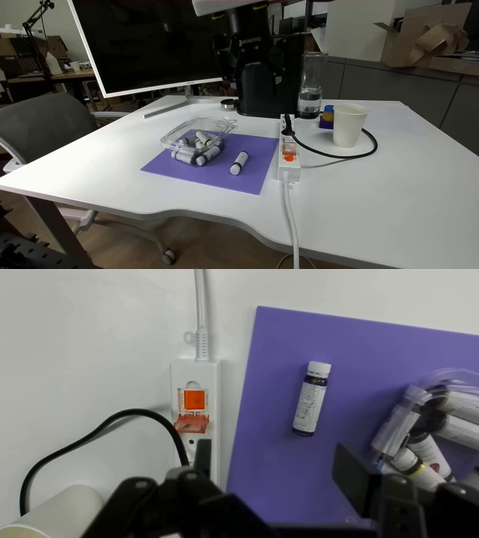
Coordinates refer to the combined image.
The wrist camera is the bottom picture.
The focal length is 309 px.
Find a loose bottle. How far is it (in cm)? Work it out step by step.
Location: (309, 404)
Opposite edges: (301, 435), (320, 362)
Size in pixels = √((320 − 301)² + (435 − 362)²) = 75 px
True size ≈ 7.8 cm
Distance from the camera = focal length × true size / size in pixels = 309 × 7.8 / 75 = 32.1 cm
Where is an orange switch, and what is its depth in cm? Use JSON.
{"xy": [194, 399], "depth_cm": 31.9}
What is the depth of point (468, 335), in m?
0.304
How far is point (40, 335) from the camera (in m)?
0.357
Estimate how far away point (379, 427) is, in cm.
34.0
